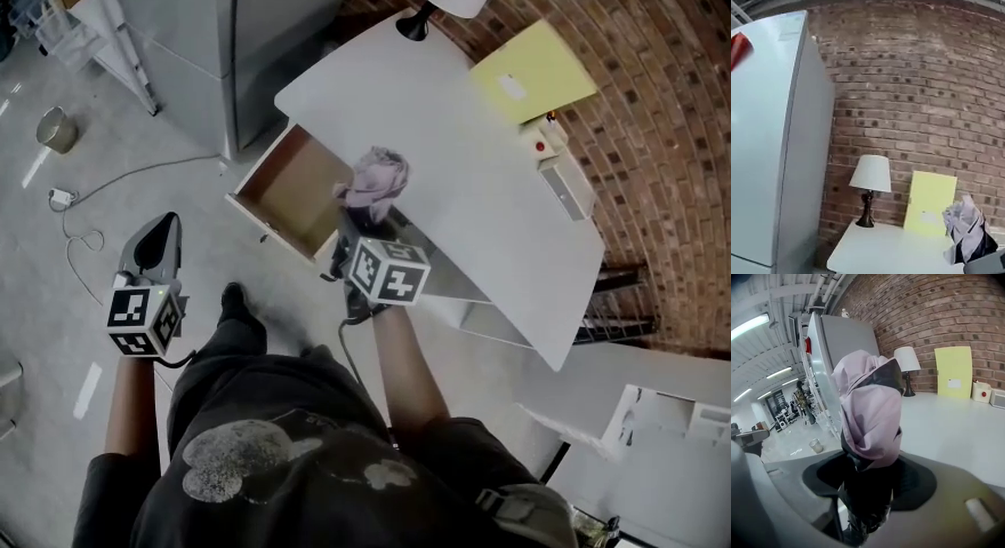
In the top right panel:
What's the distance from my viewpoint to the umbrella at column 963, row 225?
26.5 cm

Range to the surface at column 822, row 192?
89.4 cm

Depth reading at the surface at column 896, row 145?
103.5 cm

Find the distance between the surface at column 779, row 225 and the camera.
40.2 cm

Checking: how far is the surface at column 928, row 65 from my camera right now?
117.1 cm

